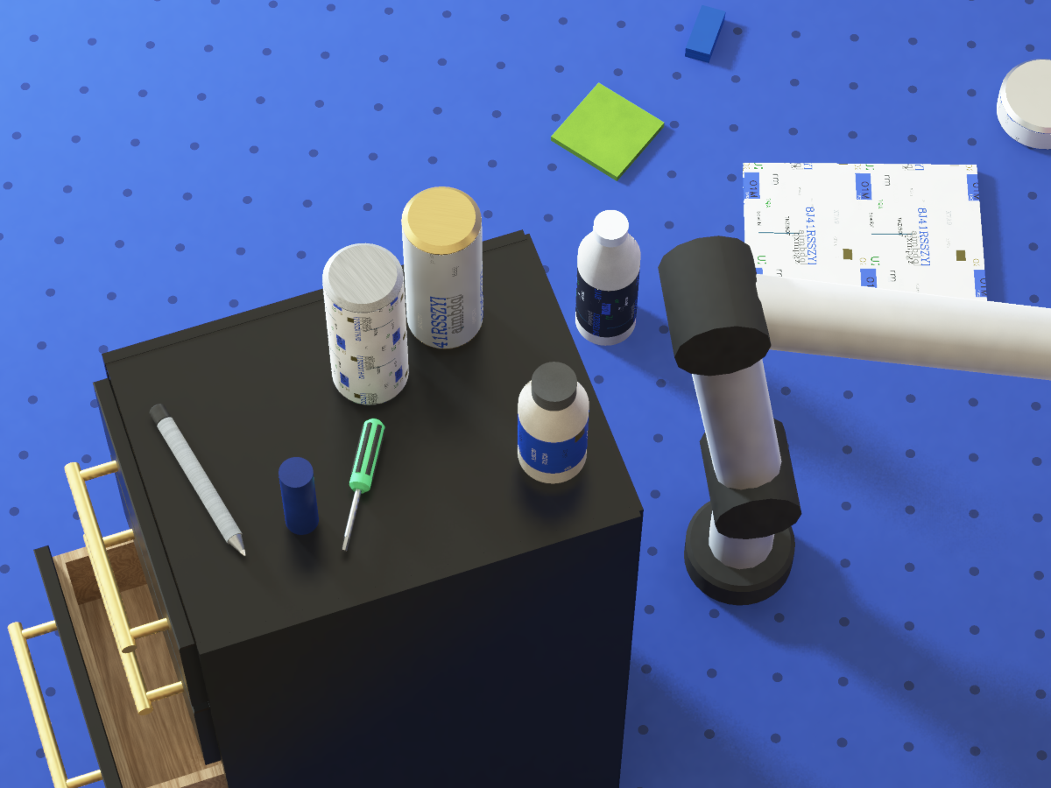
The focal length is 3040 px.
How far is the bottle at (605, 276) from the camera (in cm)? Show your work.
True size ≈ 5.4 cm
Opposite edges: (577, 275), (638, 279)
Size in the image = √((638 - 577)² + (279 - 275)²) = 61 px
Distance from the camera = focal length · true size / size in the image = 3040 · 5.4 / 61 = 269.1 cm
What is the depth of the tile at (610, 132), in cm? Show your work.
True size ≈ 7.8 cm
Opposite edges: (574, 110), (641, 152)
Size in the image = √((641 - 574)² + (152 - 110)²) = 79 px
Distance from the camera = focal length · true size / size in the image = 3040 · 7.8 / 79 = 300.2 cm
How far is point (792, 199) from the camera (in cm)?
281.4
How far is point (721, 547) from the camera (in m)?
2.585
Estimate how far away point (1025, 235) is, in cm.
280.9
